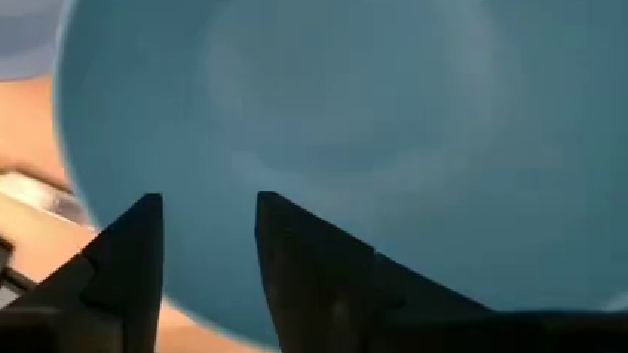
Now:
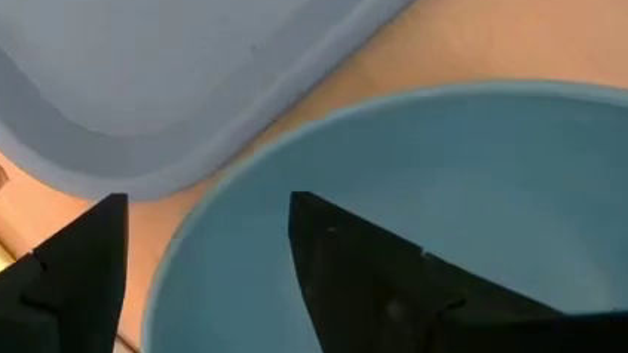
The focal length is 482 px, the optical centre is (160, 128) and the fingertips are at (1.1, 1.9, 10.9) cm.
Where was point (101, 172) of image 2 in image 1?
[13, 50]
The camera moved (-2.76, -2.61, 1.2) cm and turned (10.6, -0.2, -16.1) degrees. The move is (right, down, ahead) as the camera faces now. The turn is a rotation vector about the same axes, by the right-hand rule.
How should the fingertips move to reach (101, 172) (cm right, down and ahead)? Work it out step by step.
Same point in image 1: (13, 50)
Lens distortion: small
Corrected for the turn = (13, 50) rotated by (-10.6, 0.2, 16.1) degrees = (32, 102)
Shift in y = 102 − 172 = -70 px
Pixels from centre = 102 − 128 = -26 px
Depth = (focal length × move down − pixels from centre × move ahead) ÷ shift = (482 × (-2.61) − (-26) × 1.2) ÷ (-70) = (-1258.02 − (-31.2)) ÷ (-70) = -1226.82 ÷ (-70) = 17.5 cm
Right of the camera = (x − centre x) × depth ÷ focal length = (101 − 160) × 17.5 ÷ 482 = -2.1 cm
Down from the camera = (y − centre y) × depth ÷ focal length = (172 − 128) × 17.5 ÷ 482 = 1.6 cm
From the fingertips = (right, down, depth) − fingertips = (-2.1, 1.6, 17.5) − (1.1, 1.9, 10.9) = (-3.2, -0.3, 6.6) cm
Would the fingertips close on that exact spot? no
